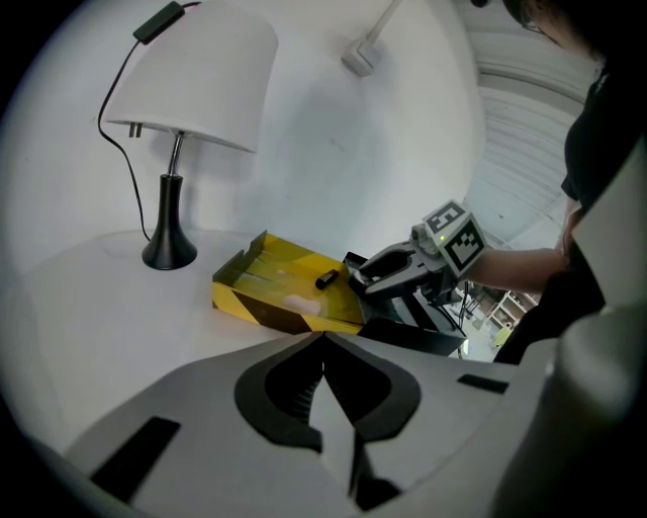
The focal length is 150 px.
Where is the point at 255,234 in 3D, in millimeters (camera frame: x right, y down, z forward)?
(-187, -64, 404)

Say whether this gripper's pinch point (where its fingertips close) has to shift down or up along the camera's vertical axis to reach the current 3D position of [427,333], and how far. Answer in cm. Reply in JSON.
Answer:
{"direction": "down", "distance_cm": 6.5}

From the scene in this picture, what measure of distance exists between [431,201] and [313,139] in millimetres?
965

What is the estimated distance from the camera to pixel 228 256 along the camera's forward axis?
28.0cm

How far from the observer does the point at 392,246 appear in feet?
0.891

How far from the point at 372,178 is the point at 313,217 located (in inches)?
10.73

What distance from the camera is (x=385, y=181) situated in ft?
1.842

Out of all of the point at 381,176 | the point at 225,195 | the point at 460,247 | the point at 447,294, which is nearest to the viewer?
the point at 460,247

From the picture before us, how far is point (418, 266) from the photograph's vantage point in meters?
0.201

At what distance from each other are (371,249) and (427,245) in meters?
0.596

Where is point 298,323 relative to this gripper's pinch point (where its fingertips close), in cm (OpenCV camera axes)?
(-3.8, 3.0, 7.3)

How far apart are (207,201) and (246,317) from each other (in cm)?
28.5

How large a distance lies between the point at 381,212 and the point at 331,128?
1.406 feet

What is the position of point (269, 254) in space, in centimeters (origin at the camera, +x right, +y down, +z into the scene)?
(-12.3, -0.6, 34.4)

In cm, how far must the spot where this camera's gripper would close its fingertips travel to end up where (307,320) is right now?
7.9

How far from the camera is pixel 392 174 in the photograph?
0.561 metres

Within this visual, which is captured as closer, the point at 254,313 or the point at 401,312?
the point at 254,313

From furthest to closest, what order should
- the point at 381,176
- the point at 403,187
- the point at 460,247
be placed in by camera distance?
the point at 403,187 > the point at 381,176 > the point at 460,247

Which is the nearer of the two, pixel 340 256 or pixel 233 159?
pixel 233 159

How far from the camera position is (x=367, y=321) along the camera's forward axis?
0.184 metres

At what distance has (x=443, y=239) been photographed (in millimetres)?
158

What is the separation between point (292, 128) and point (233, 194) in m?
0.212

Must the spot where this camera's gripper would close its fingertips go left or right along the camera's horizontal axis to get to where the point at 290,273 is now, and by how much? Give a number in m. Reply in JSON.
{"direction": "left", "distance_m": 0.074}

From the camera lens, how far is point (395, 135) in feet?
1.476

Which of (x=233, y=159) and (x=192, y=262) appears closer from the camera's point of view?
(x=192, y=262)

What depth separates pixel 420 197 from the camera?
784 mm

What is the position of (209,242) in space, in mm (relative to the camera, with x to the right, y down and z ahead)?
(-244, -32, 287)
